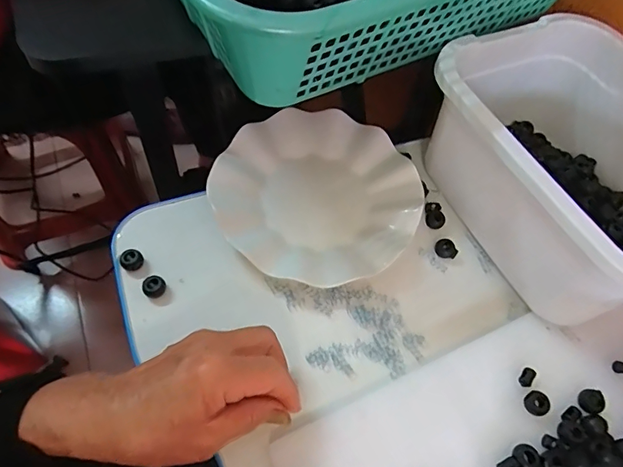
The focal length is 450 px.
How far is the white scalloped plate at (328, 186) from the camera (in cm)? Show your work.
Opposite edges: (206, 196), (424, 196)
Actual size ≈ 19.5 cm
Apparent size = 424 − 206 = 218 px
Depth = focal length × actual size / apparent size = 450 × 19.5 / 218 = 40.3 cm
